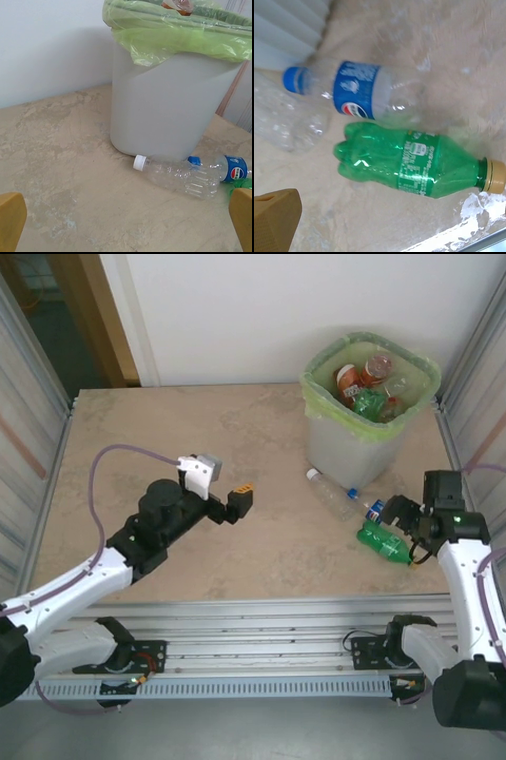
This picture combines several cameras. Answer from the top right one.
Depth-wise, along the approach, the green bottle at column 408, row 165 lies in front of the fingers by 7 cm.
